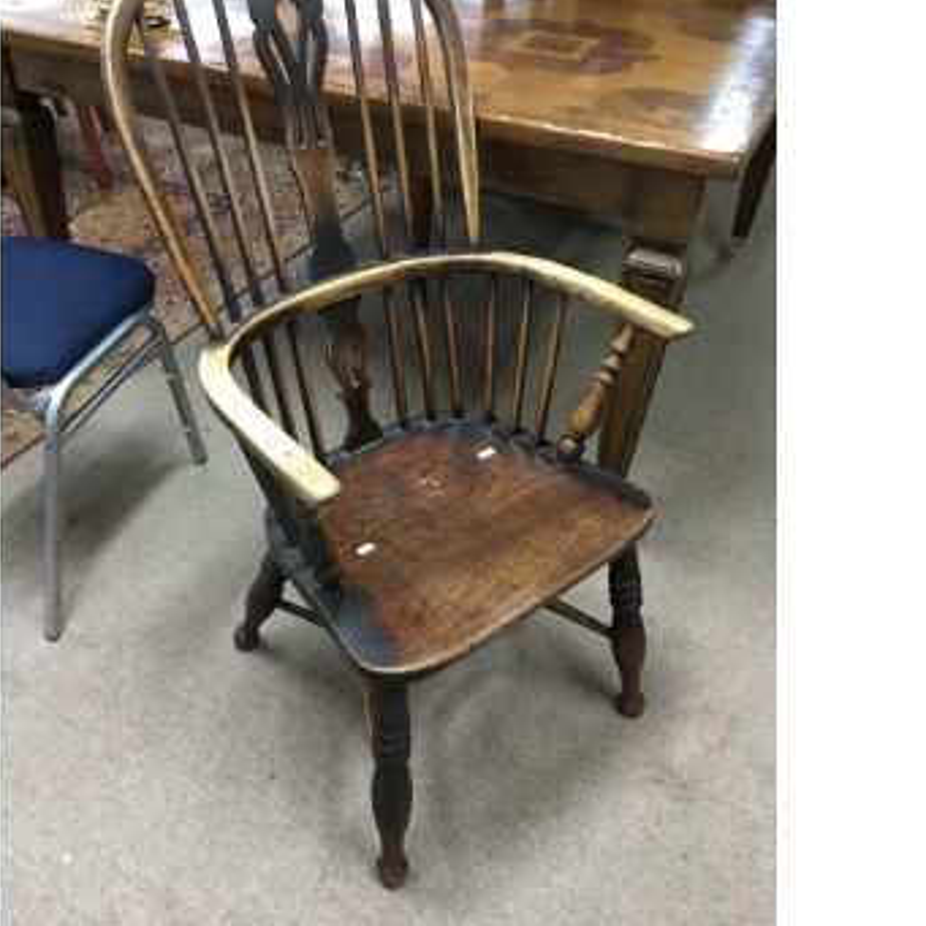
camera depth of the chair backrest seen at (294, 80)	1059 millimeters.
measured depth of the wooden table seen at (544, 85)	1213 millimeters.
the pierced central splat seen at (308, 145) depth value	1079 millimeters.
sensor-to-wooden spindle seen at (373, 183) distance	1150 millimeters.
